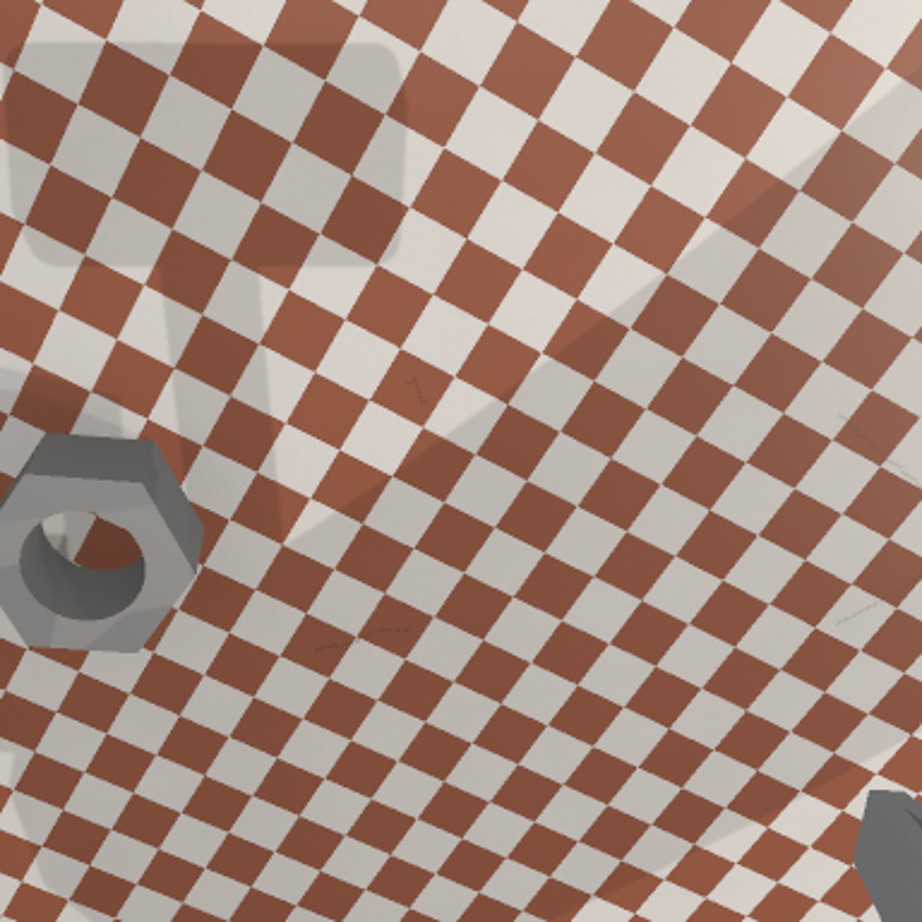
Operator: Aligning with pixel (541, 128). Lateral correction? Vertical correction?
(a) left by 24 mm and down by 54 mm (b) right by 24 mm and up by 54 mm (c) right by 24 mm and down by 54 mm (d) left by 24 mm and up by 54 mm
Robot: b
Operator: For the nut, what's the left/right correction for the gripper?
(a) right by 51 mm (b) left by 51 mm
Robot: b
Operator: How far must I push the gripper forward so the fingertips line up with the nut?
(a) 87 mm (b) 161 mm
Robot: a
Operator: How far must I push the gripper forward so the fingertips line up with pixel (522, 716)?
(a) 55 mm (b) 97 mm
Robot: b
